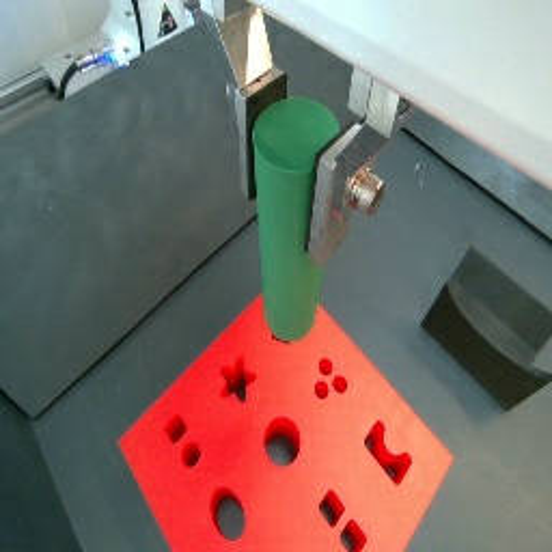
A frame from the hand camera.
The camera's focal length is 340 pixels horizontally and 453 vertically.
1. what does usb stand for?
universal serial bus
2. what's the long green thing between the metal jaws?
it's a green cylinder, like a peg or rod, held upright by the gripper.
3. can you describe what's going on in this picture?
a gripper with metal jaws is holding a green cylinder upright over a red board with holes of different shapes. the board sits on a dark grey surface, with a dark block that has a curved cutout off to the right. some white and metal equipment shows in the top left corner.
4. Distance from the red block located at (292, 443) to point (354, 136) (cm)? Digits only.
30.0
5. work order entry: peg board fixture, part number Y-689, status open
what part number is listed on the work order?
the part number listed is Y-689.
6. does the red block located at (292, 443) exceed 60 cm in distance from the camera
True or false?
False
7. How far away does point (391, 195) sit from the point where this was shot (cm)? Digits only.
53.5
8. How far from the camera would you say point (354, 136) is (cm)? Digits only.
11.2
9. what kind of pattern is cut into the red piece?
it has cutouts in different shapes, including a star, round holes and diamond-like squares.
